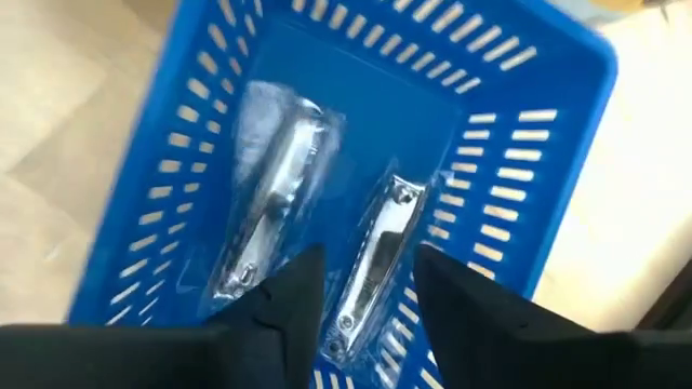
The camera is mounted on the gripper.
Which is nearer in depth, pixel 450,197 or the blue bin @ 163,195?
The blue bin @ 163,195
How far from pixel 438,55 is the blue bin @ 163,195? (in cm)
About 10.0 centimetres
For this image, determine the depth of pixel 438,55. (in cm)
About 12.4 centimetres
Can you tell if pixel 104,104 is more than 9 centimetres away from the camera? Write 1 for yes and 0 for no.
1
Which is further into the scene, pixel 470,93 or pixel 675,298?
Pixel 675,298
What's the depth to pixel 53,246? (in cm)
About 12.1 centimetres
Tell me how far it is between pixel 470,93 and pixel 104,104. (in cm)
About 13.4 centimetres
